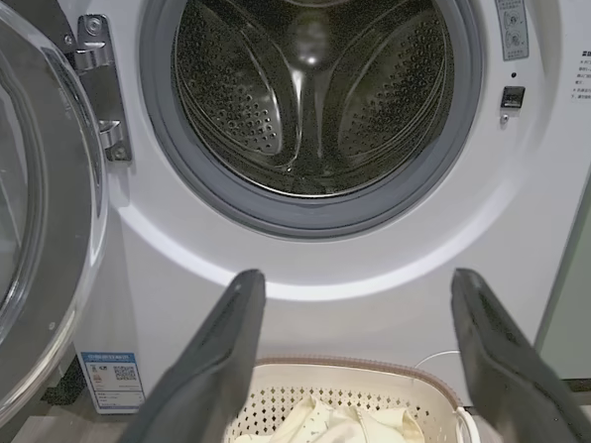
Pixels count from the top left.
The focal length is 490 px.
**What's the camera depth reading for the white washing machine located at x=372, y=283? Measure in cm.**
58.1 centimetres from the camera.

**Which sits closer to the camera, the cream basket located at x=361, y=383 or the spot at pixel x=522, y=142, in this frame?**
The nearer one is the spot at pixel x=522, y=142.

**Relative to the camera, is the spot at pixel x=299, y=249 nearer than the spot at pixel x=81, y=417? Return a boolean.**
True

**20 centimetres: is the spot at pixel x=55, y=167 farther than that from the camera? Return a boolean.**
True

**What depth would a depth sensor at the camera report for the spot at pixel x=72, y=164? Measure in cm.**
Around 35.4 centimetres.

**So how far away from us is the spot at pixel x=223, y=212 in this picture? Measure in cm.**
Close to 55.2 centimetres.

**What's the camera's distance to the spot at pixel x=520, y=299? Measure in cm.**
The spot at pixel x=520, y=299 sits about 57.3 centimetres away.

